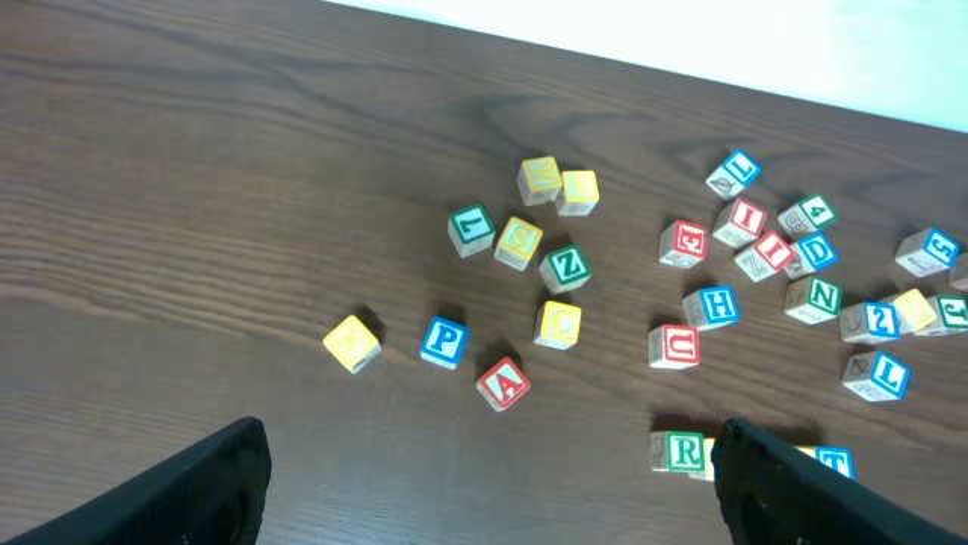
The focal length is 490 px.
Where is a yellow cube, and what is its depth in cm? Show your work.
Position in the image: (351, 342)
Edges: (335, 327), (369, 361)
Size in the image = √((369 - 335)² + (361 - 327)²) = 48 px
Actual size ≈ 3.6 cm
Depth = focal length · actual size / size in the image = 490 · 3.6 / 48 = 36.8 cm
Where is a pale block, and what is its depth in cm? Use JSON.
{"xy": [734, 174], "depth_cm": 45.5}
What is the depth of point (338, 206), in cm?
43.3
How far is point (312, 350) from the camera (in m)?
0.39
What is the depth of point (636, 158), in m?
0.48
